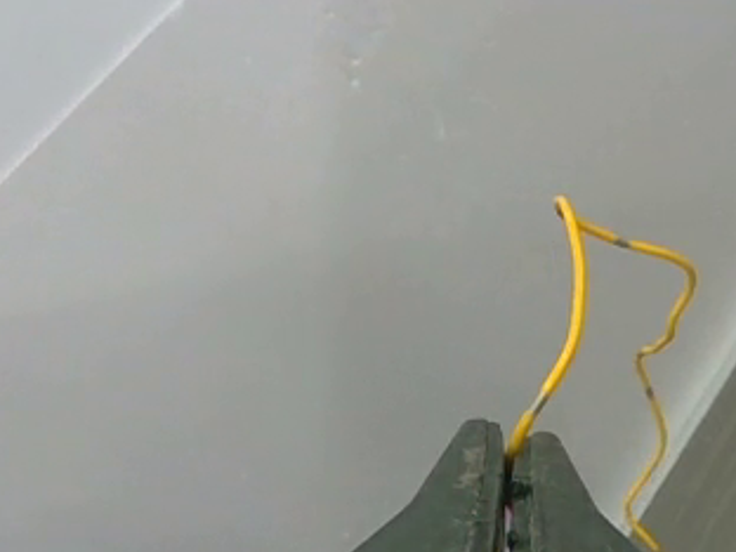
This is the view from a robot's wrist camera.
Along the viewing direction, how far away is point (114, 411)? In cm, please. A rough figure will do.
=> 70 centimetres
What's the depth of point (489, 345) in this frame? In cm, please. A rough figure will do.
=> 84 centimetres
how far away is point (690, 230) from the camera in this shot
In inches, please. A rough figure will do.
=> 37 inches
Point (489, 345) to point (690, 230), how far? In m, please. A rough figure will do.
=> 0.25 metres
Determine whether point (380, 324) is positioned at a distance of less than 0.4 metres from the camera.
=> no
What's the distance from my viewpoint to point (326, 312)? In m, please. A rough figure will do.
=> 0.77 metres
